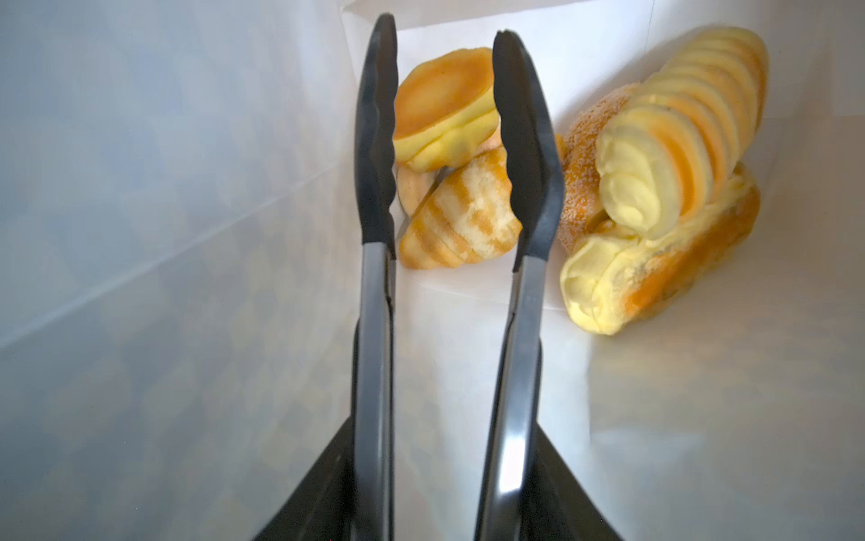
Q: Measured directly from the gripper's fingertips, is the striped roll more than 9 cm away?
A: Yes
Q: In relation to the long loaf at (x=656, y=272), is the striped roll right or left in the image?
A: Left
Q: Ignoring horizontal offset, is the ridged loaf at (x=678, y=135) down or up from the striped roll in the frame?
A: Up
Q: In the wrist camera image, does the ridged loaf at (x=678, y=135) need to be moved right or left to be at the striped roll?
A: Left
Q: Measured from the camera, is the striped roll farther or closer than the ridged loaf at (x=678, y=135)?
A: Farther
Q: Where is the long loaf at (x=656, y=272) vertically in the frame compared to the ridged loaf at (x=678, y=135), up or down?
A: Down
